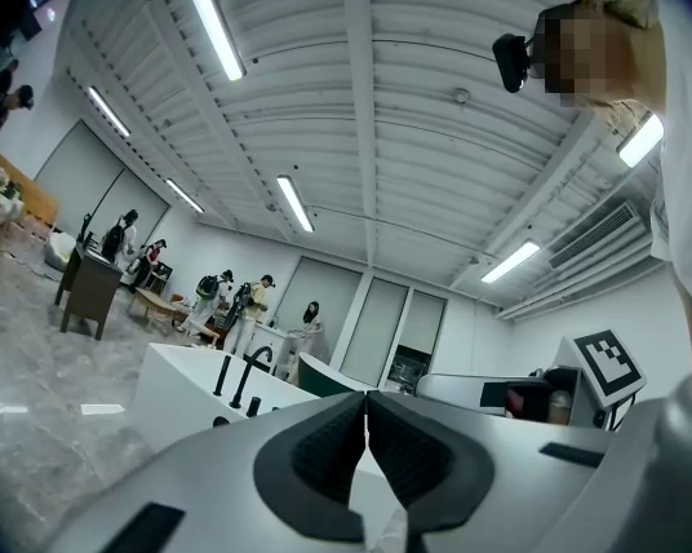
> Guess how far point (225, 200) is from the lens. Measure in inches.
~165.2 inches
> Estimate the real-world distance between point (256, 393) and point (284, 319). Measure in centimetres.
~332.1 centimetres
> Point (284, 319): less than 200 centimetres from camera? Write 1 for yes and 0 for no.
0
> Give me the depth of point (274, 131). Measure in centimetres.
~207.6 centimetres
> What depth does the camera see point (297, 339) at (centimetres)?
~388.3 centimetres
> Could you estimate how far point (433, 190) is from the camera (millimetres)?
~2083 millimetres
